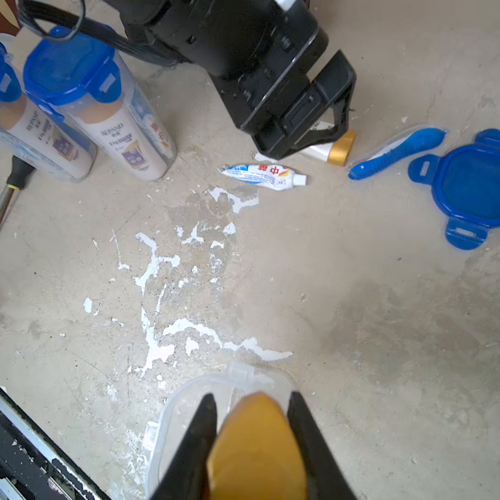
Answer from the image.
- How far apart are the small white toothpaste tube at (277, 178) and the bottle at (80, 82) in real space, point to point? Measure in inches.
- It comes to 7.9 in.
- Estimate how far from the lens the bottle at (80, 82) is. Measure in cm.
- Around 23.1 cm.
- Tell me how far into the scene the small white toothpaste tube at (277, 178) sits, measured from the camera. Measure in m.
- Roughly 0.323 m from the viewpoint.
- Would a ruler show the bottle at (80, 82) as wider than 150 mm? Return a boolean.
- false
